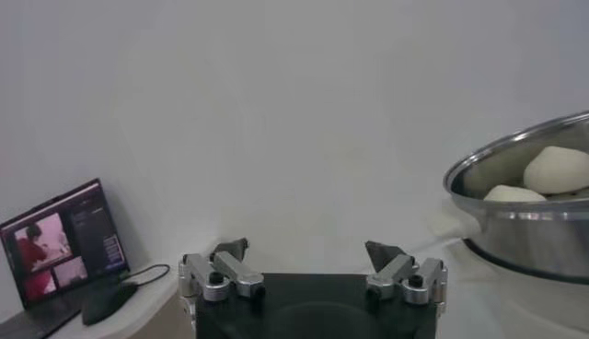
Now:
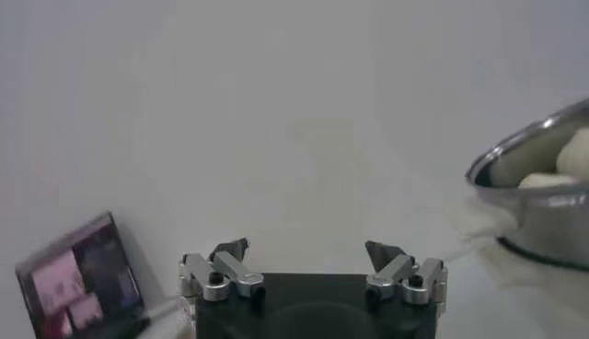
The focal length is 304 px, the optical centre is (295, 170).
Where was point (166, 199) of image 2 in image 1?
[155, 170]
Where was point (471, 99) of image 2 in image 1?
[459, 102]
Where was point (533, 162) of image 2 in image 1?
[504, 170]
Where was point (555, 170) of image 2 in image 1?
[521, 182]
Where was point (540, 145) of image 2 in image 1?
[513, 155]
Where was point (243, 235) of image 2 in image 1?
[230, 211]
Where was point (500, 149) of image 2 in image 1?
[476, 157]
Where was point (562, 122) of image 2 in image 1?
[532, 138]
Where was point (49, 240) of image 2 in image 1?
[33, 201]
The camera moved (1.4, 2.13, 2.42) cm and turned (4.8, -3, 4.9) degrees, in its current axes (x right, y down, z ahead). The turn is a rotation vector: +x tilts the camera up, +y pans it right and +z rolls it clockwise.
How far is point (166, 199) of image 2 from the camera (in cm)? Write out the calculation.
In image 1: (155, 170)
Lens distortion: small
With the camera's turn undone = (155, 170) rotated by (-4.8, 3, -4.9) degrees = (175, 206)
Disparity in x = 175 - 166 = 9 px, too small to triangulate
Depth by eye ≈ 76.0 cm
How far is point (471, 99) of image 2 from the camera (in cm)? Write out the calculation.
In image 1: (459, 102)
Lens distortion: small
With the camera's turn undone = (459, 102) rotated by (-4.8, 3, -4.9) degrees = (472, 112)
Disparity in y = 112 - 99 = 13 px
Pixels from centre = 112 - 170 = -58 px
Depth = (focal length × move down - pixels from centre × move ahead) / disparity = (304 × 2.13 - (-58) × 2.42) / 13 = (647.52 - (-140.36)) / 13 = 787.88 / 13 = 60.6 cm
